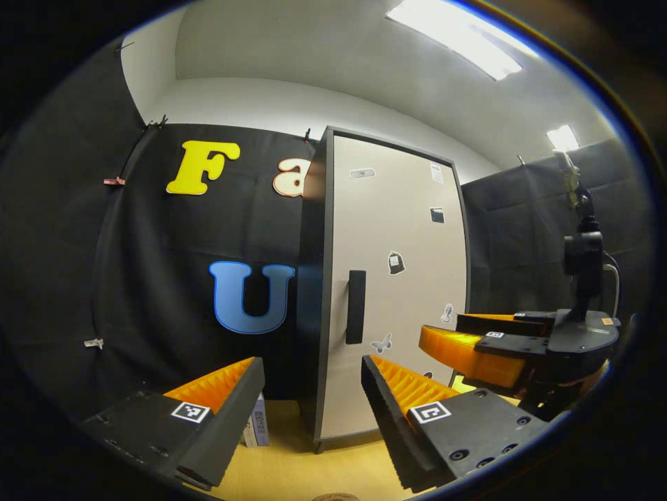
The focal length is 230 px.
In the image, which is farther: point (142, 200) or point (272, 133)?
point (272, 133)

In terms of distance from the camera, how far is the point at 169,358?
22.73 inches

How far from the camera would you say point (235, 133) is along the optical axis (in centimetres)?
90.1

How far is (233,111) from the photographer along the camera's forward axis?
1005mm

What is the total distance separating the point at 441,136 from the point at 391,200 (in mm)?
1899

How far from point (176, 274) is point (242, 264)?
10.43 inches

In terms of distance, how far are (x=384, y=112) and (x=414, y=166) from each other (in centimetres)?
144.3

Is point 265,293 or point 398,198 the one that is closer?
point 398,198

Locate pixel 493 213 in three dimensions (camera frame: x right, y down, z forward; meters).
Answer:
(1.025, -0.262, 1.128)

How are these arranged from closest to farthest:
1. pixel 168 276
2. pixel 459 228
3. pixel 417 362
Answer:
pixel 417 362 → pixel 459 228 → pixel 168 276

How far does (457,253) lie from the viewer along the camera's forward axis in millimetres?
519

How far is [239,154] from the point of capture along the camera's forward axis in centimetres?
88.1

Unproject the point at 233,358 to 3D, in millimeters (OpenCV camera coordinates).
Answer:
(-365, 462, 684)

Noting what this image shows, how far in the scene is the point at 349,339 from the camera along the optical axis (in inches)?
15.10

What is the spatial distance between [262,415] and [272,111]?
5.368 feet

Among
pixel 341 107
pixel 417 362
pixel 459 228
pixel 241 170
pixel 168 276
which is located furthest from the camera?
pixel 341 107

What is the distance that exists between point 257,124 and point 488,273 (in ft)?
5.543

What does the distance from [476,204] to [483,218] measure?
4.89 inches

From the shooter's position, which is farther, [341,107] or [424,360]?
[341,107]

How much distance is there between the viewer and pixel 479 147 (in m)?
1.823

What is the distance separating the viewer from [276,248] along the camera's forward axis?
841 mm

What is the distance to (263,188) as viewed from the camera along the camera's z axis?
88.5cm

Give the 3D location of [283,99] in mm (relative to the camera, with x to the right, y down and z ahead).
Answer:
(-314, -1201, 1182)
